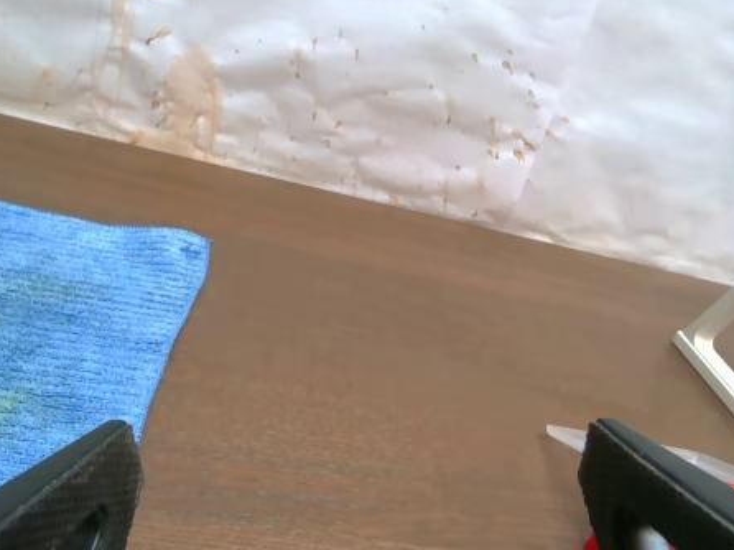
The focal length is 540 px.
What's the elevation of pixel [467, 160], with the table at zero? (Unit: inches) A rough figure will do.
3 inches.
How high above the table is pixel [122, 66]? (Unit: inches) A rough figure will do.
3 inches.
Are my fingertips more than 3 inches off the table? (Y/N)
Y.
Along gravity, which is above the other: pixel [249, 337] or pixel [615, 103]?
Pixel [615, 103].
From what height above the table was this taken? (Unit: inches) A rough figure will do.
10 inches.
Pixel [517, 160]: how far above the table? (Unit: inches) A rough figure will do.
3 inches.
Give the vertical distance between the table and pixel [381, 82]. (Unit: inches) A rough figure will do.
5 inches.
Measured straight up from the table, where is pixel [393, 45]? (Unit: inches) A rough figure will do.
7 inches.
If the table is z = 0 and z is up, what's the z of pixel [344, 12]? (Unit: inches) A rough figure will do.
7 inches.
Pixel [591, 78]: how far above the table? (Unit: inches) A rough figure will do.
7 inches.
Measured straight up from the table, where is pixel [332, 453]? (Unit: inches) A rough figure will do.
0 inches.
